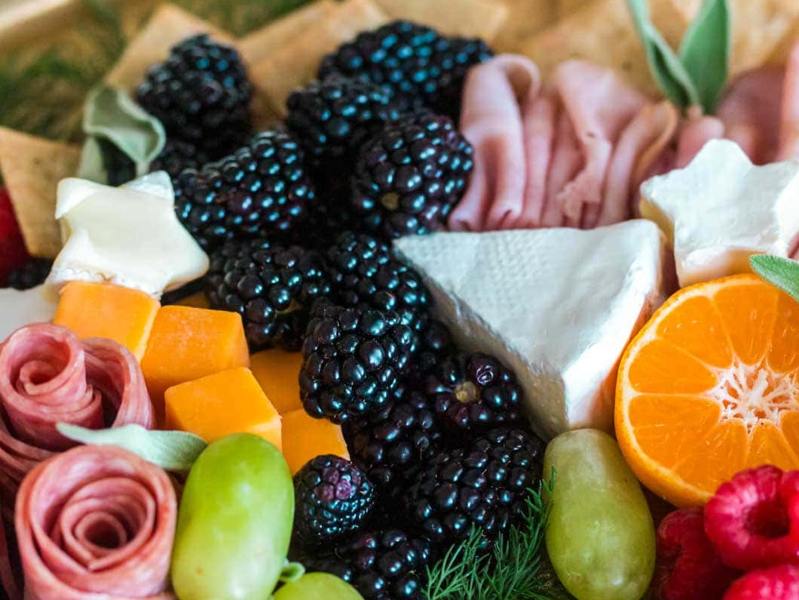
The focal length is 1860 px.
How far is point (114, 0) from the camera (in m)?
0.496
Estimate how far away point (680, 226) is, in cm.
37.0
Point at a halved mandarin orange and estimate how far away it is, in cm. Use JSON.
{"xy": [741, 395], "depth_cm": 35.7}
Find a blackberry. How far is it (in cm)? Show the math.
Location: (410, 63)
Opposite edges: (326, 56), (488, 59)
Size in the image = sqrt((488 - 326)**2 + (59 - 56)**2) = 162 px
Actual size ~ 3.7 cm
Distance = focal length * actual size / size in the image = 1860 * 3.7 / 162 = 42.5 cm
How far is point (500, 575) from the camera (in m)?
0.357
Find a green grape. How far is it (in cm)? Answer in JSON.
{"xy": [232, 530], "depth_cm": 32.0}
